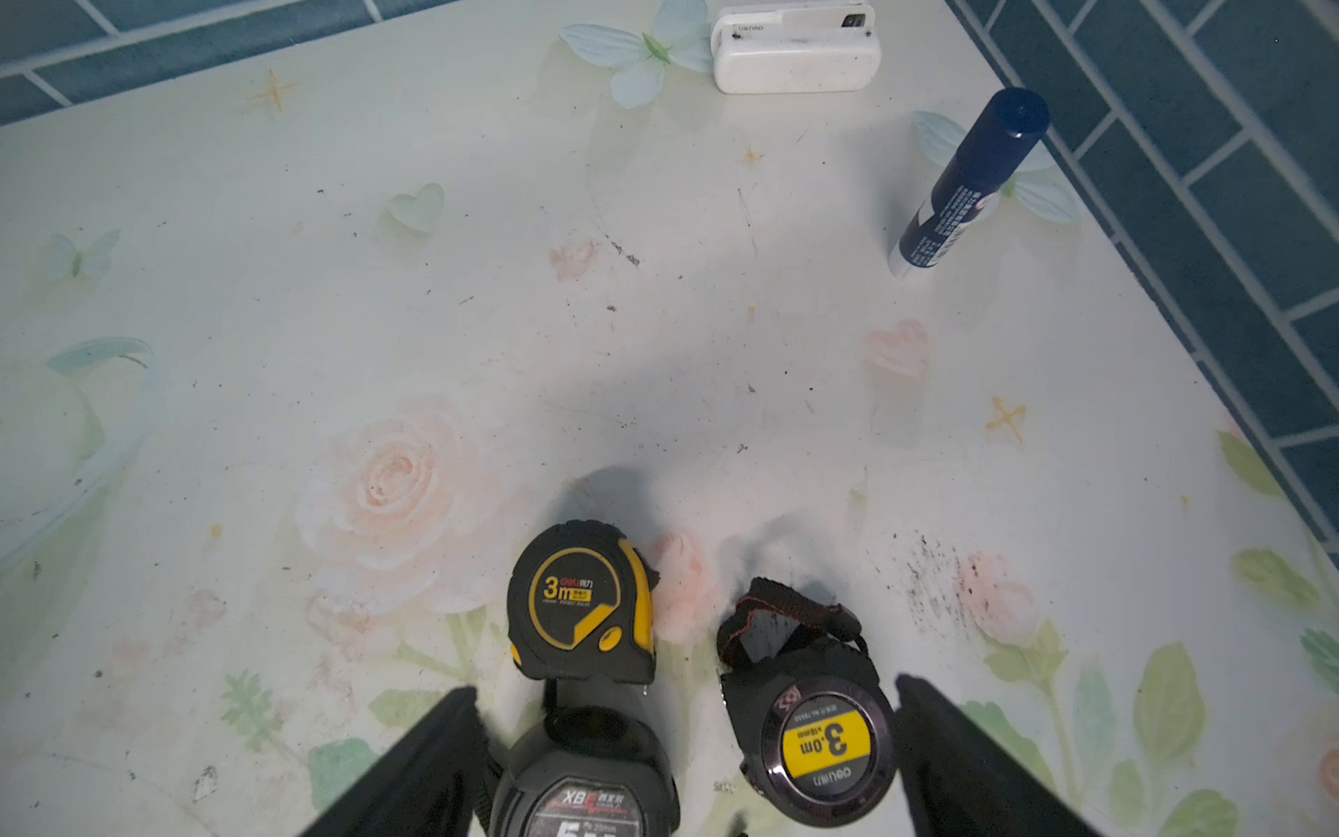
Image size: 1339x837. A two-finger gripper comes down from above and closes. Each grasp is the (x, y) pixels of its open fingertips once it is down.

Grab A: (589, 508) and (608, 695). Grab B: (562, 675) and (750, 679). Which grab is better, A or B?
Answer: A

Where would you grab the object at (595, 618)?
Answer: [[502, 594], [682, 598]]

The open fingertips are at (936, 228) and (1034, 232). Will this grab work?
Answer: No

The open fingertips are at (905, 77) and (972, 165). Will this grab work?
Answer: No

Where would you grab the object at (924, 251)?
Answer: [[929, 169], [1024, 175]]

